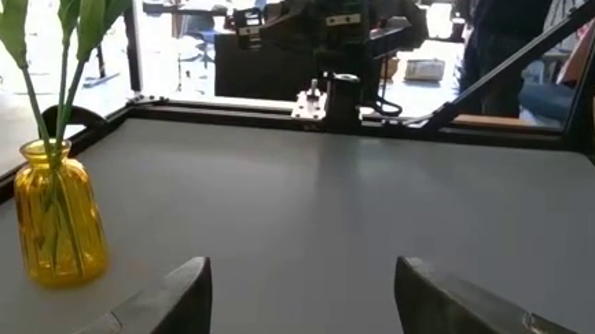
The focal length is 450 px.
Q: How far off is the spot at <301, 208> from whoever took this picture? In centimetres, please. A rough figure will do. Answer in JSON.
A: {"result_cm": 49}
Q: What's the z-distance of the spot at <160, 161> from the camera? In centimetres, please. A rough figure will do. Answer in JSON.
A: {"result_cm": 59}
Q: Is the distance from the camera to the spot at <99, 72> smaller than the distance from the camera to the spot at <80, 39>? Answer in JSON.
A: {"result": false}
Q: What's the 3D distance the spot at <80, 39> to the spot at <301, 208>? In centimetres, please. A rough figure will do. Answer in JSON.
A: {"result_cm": 28}
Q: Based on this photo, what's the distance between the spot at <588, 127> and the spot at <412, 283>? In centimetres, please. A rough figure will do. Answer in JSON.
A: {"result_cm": 74}
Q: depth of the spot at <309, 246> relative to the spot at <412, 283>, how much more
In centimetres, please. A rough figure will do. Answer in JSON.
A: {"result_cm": 33}
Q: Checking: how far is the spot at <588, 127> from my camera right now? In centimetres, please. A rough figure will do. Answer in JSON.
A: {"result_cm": 71}
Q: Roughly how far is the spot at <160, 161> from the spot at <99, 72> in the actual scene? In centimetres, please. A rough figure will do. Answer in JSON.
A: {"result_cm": 393}
